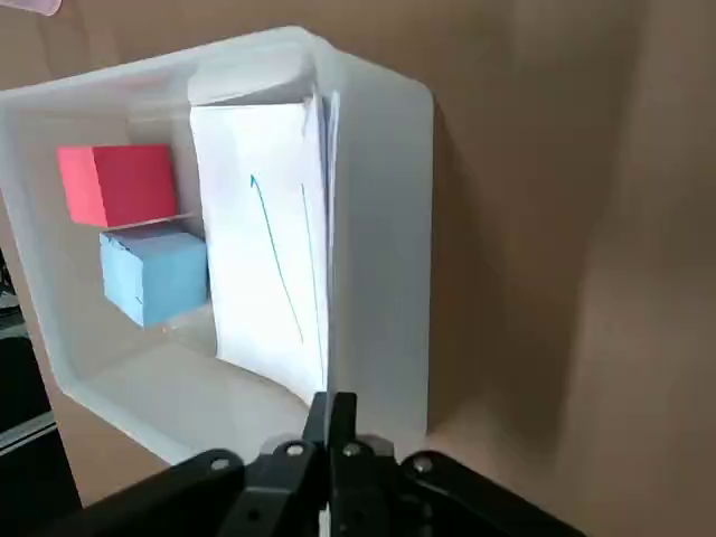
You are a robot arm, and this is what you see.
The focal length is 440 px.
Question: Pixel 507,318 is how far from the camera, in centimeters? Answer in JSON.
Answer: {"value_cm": 23.3}

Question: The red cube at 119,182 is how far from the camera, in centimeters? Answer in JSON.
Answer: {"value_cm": 33.1}

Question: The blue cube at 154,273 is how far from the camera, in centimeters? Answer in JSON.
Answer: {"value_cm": 33.1}

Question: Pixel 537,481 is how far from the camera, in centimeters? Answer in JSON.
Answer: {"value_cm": 24.8}

